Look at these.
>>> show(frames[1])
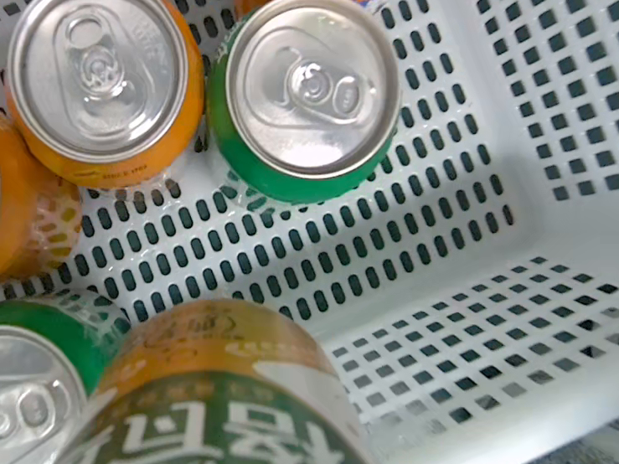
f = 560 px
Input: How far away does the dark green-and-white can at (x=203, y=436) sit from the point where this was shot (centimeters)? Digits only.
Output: 7.3
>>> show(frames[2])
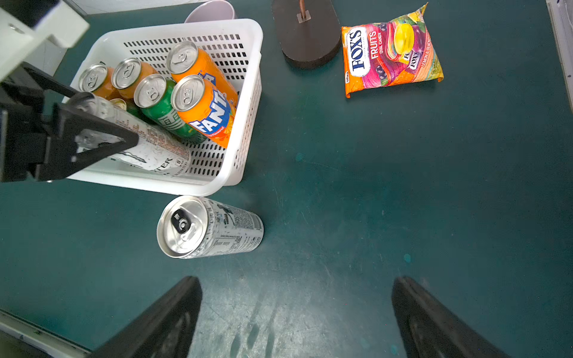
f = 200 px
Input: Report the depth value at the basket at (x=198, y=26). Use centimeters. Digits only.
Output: 34.0
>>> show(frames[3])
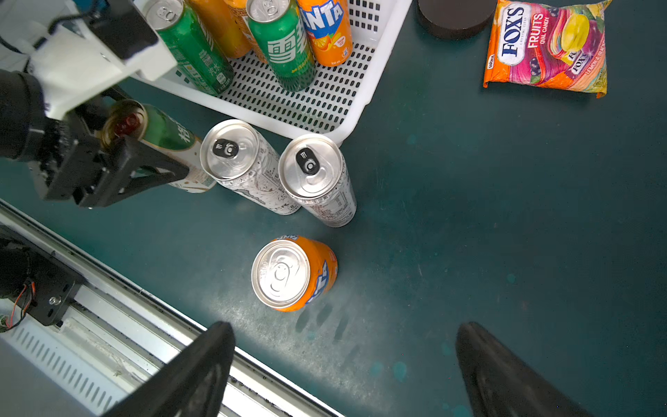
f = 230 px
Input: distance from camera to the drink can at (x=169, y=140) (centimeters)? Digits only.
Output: 24.7
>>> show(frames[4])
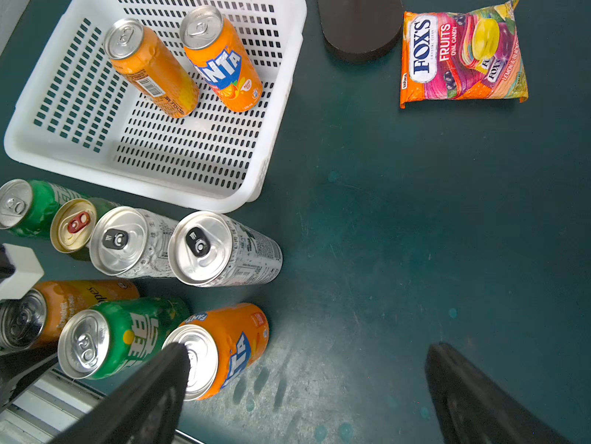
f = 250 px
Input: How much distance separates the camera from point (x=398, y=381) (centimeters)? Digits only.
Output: 28.1
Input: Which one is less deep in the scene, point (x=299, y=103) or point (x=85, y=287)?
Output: point (x=85, y=287)
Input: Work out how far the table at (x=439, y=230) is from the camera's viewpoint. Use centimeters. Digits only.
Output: 30.7
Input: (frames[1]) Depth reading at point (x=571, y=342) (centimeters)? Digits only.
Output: 22.9
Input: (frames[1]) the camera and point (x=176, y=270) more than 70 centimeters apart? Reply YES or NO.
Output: NO
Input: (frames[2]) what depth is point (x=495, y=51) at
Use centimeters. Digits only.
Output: 33.7
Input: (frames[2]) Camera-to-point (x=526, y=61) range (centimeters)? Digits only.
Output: 32.1
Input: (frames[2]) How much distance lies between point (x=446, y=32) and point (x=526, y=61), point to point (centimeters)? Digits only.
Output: 12.9
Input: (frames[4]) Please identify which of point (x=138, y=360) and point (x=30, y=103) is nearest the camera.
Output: point (x=138, y=360)
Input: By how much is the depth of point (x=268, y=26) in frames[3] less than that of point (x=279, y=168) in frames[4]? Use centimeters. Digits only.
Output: 9.1
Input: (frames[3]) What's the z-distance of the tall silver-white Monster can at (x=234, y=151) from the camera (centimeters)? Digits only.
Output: 20.4
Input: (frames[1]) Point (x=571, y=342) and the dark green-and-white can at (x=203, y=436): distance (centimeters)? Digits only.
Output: 19.1
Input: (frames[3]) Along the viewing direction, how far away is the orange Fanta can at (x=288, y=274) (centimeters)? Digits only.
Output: 20.5
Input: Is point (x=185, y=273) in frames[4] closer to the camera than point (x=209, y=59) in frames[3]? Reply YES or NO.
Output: YES
